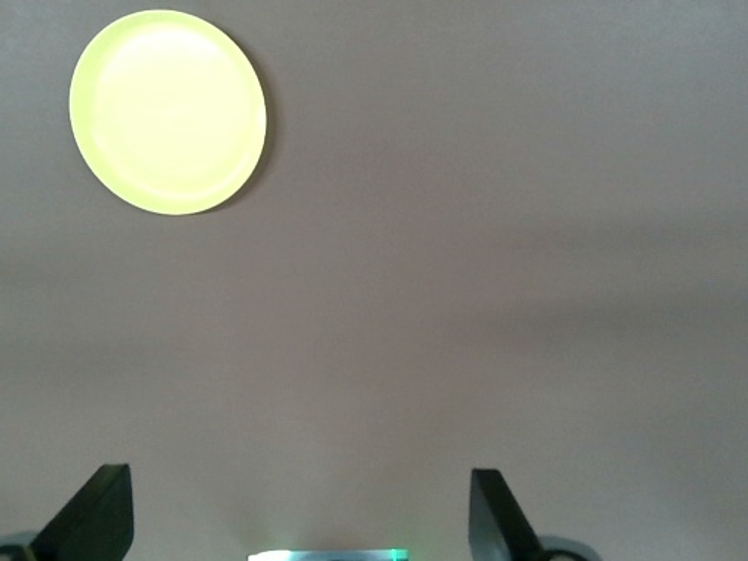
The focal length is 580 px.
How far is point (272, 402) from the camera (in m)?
0.639
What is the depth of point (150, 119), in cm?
54.6
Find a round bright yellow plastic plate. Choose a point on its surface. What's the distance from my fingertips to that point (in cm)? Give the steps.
Where the fingertips would meet: at (307, 483), depth ≈ 16.4 cm
Round bright yellow plastic plate: at (168, 104), depth ≈ 54.2 cm
Ahead = object depth - fingertip depth = 54.2 - 16.4 = 37.8 cm
Right of the fingertips ≈ -15.6 cm
Down from the fingertips ≈ -22.0 cm
Distance = √(ahead² + right² + down²) = √(37.8² + (-15.6)² + (-22.0)²) = 46.4 cm
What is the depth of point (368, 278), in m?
0.593
